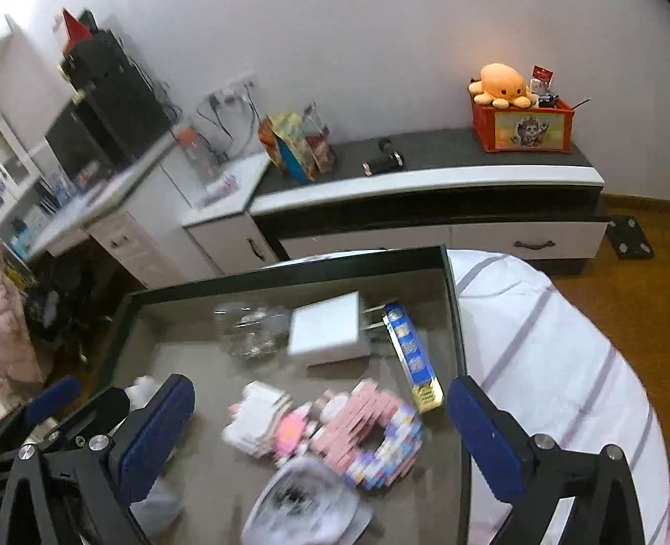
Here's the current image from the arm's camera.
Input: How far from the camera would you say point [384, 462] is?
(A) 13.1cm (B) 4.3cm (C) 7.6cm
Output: (A) 13.1cm
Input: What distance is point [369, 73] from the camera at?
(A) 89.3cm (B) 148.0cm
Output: (A) 89.3cm
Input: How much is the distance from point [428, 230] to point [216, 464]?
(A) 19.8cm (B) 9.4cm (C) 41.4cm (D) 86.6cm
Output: (D) 86.6cm
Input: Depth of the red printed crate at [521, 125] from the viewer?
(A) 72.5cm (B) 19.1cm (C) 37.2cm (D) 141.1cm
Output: (A) 72.5cm
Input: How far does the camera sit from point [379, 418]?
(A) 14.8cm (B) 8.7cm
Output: (A) 14.8cm
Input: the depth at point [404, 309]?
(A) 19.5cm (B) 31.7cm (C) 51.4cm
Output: (A) 19.5cm
